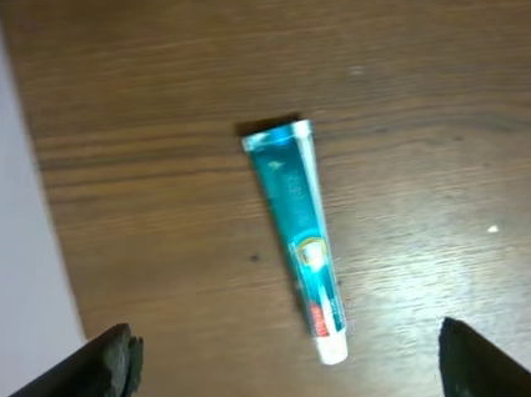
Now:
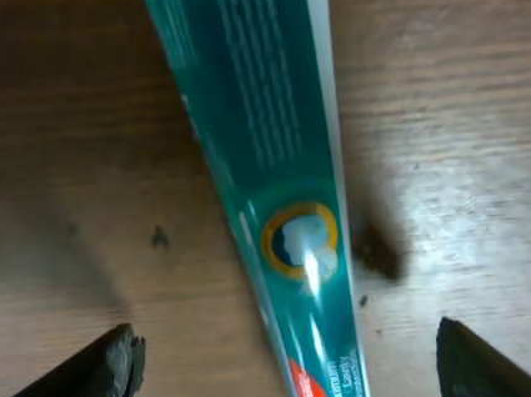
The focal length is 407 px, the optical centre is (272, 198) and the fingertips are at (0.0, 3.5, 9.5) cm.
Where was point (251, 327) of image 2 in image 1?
[291, 298]
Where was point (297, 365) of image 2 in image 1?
[313, 303]
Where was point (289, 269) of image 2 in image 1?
[308, 261]
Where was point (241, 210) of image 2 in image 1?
[290, 242]
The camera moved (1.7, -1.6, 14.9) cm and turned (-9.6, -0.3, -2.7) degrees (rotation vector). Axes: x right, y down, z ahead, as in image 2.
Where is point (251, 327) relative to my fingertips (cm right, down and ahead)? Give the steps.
In image 1: (291, 298)
Lens distortion: small
Corrected for the turn = (291, 298) rotated by (9.6, 0.3, 2.7) degrees = (290, 229)
Parallax in y = 229 - 327 = -98 px
Pixels from centre = 229 - 198 = 31 px
Depth = (focal length · move down - pixels from centre · move ahead) / parallax = (407 · (-1.6) - 31 · 14.9) / (-98) = (-651.2 - 461.9) / (-98) = -1113.1 / (-98) = 11.4 cm
Right of the camera = (x - centre x) · depth / focal length = (251 - 272) · 11.4 / 407 = -0.6 cm
Down from the camera = (y - centre y) · depth / focal length = (327 - 198) · 11.4 / 407 = 3.6 cm
Offset = (right, down, depth) - fingertips = (-0.6, 3.6, 11.4) - (0.0, 3.5, 9.5) = (-0.6, 0.1, 1.9) cm
Between the fingers? no
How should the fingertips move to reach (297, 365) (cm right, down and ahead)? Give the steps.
In image 1: (313, 303)
Lens distortion: small
Corrected for the turn = (313, 303) rotated by (9.6, 0.3, 2.7) degrees = (311, 234)
Parallax in y = 234 - 365 = -131 px
Pixels from centre = 234 - 198 = 36 px
Depth = (focal length · move down - pixels from centre · move ahead) / parallax = (407 · (-1.6) - 36 · 14.9) / (-131) = (-651.2 - 536.4) / (-131) = -1187.6 / (-131) = 9.1 cm
Right of the camera = (x - centre x) · depth / focal length = (297 - 272) · 9.1 / 407 = 0.6 cm
Down from the camera = (y - centre y) · depth / focal length = (365 - 198) · 9.1 / 407 = 3.7 cm
Offset = (right, down, depth) - fingertips = (0.6, 3.7, 9.1) - (0.0, 3.5, 9.5) = (0.6, 0.2, -0.4) cm
Between the fingers? yes
